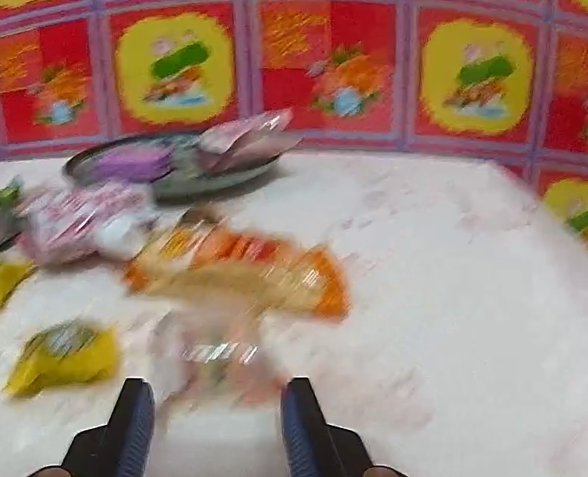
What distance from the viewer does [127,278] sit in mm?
203

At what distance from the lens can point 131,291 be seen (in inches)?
8.18

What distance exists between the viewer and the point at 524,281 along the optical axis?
0.216 metres

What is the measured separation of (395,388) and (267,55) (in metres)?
0.343

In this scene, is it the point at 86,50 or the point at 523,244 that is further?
the point at 86,50

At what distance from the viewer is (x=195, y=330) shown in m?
0.178

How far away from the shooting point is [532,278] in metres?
0.219

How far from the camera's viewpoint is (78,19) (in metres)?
0.390

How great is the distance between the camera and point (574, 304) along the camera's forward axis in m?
0.194

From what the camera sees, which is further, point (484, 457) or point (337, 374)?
point (337, 374)

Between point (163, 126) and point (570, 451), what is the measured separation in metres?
0.429

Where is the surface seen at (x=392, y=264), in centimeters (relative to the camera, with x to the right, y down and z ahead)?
(5.1, 1.3, 23.4)

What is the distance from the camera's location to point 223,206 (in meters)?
0.301

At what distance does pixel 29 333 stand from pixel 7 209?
0.104 metres

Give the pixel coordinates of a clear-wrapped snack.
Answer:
(212, 358)

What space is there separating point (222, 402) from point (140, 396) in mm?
51

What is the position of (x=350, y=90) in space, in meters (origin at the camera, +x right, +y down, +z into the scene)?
(0.056, -0.139, 0.422)

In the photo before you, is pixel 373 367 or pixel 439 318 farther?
pixel 439 318
